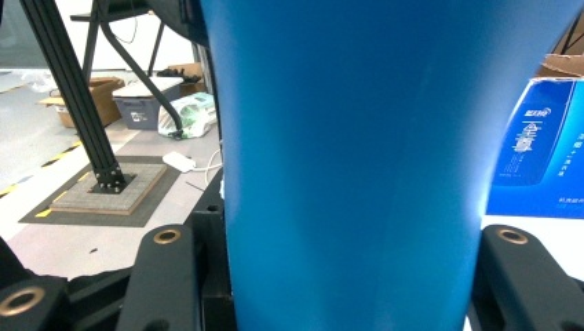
1. Depth estimate for the blue box at column 537, row 162, please.
31 centimetres.
2. Where along the depth axis is pixel column 278, row 164, counting from the camera?
5 centimetres.
3. From the camera's point of view, is pixel column 148, row 139 more than 330 centimetres away?
No.
4. camera to pixel column 117, row 90 longer than camera to pixel column 65, row 221?
Yes.
5. Give me the difference in range between pixel column 69, row 64 and pixel column 233, row 259, the first being farther.
120 centimetres.
6. What's the depth to pixel column 157, row 117?
220 centimetres.
7. How far is the blue box at column 537, row 162 to pixel column 157, row 117?
228 centimetres.
